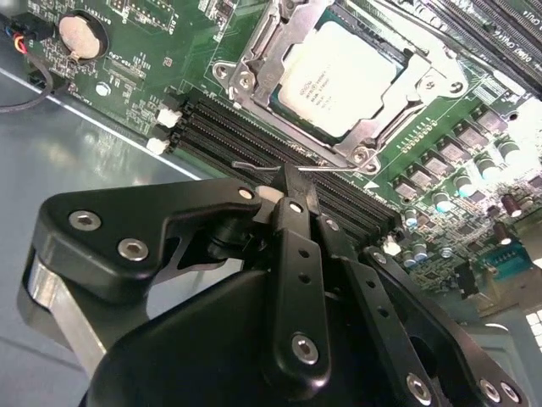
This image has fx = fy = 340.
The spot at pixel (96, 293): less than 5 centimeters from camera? no
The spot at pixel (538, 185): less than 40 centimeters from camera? yes
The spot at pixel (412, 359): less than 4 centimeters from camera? no
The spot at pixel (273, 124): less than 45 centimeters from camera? yes
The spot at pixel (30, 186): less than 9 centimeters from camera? no
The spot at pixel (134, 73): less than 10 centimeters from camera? no
